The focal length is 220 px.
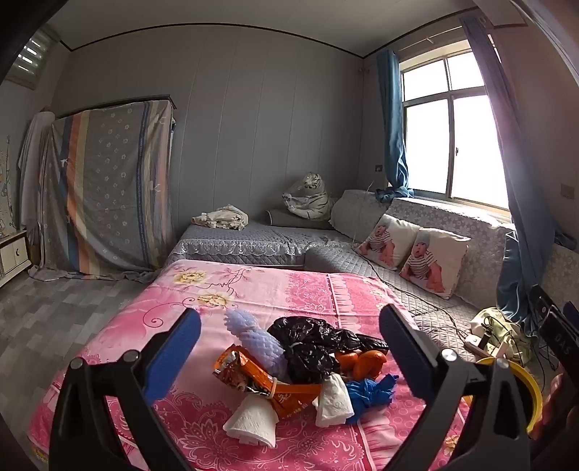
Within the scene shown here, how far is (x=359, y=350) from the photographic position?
1.186 feet

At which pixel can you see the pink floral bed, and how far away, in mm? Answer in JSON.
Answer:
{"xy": [253, 290], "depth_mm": 602}

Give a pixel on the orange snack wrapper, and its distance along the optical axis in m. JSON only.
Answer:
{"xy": [253, 380], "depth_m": 0.241}

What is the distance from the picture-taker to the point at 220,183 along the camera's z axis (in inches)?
89.46

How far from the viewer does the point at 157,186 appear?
1.630 metres

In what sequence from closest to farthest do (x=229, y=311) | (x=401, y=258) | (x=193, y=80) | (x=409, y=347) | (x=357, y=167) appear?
(x=409, y=347), (x=229, y=311), (x=401, y=258), (x=193, y=80), (x=357, y=167)

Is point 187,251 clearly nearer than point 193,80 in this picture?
Yes

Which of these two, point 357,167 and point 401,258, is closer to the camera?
point 401,258

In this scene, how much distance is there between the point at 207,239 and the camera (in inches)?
59.55

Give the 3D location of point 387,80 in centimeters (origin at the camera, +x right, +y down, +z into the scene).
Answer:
(105.1, -178.6, 173.1)

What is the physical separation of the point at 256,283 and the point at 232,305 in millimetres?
134

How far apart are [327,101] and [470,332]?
2.781 m

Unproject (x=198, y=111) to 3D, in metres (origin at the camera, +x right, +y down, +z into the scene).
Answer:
(-0.997, -1.479, 1.966)

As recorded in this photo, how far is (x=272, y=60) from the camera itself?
200.2cm

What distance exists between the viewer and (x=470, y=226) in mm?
1042

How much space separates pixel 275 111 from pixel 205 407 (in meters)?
2.661

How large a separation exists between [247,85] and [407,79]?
6.278ft

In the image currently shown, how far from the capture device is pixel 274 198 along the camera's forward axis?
8.163 ft

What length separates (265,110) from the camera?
218.3 cm
